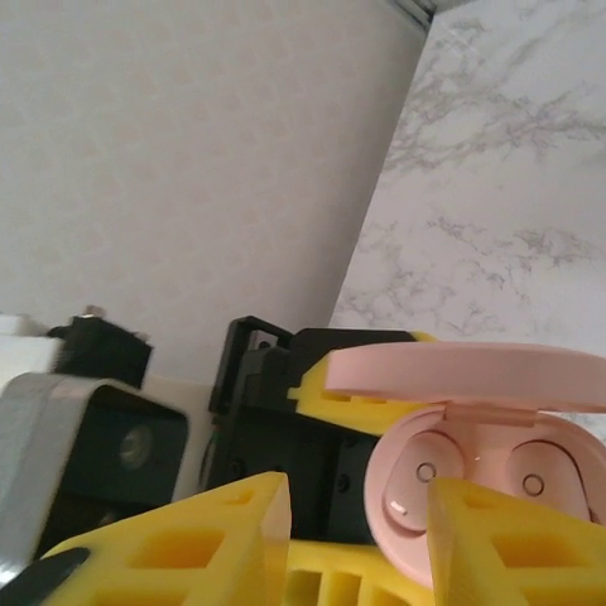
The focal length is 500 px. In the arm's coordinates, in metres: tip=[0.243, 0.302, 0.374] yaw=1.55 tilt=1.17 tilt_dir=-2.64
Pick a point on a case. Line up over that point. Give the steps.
Case: pixel (514, 465)
Where the gripper would land: right of the image
Gap right in the image ≈ 0.013 m, ignoring height (the point only appears left of the landing spot because of the viewpoint)
Gap up in the image ≈ 0.006 m
Image right, in the arm's axes = (cos(yaw), sin(yaw)) = (cos(1.55), sin(1.55)) = (0.021, 1.000)
Image up, in the arm's axes = (-sin(yaw), cos(yaw)) = (-1.000, 0.021)
Move = gap right * image right + gap up * image up = 0.013 * (0.021, 1.000) + 0.006 * (-1.000, 0.021) = (-0.006, 0.013) m
New position = tip + move = (0.243, 0.302) + (-0.006, 0.013) = (0.237, 0.315) m
Length of the move = sqrt((-0.006)^2 + 0.013^2) = 0.014 m
Lined up before the move (within 0.02 m)? 0.014 < 0.02, so yes
